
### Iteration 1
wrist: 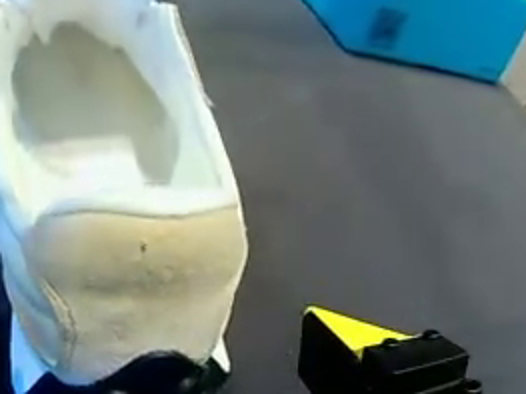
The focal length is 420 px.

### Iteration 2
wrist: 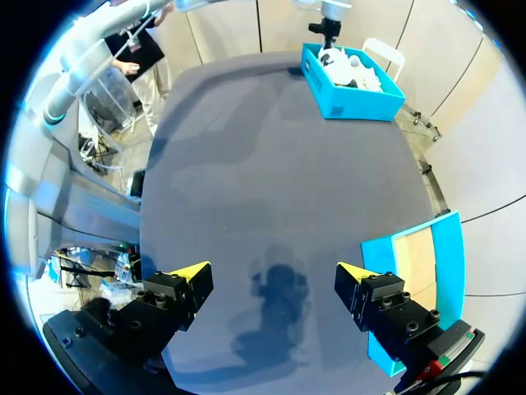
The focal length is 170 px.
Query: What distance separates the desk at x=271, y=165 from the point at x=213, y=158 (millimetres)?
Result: 178
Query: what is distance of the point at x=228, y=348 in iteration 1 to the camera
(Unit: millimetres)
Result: 193
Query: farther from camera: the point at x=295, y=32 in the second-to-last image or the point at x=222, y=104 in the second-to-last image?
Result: point at x=295, y=32 in the second-to-last image
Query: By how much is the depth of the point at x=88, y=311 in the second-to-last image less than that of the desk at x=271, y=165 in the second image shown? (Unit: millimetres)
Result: 382
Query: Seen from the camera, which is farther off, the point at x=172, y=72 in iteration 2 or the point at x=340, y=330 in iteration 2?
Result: point at x=172, y=72 in iteration 2
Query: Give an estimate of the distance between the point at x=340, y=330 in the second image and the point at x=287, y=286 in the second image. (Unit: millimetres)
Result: 200
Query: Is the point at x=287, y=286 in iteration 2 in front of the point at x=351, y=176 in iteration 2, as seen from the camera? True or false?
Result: True.
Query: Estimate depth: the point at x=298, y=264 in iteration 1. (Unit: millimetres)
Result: 239
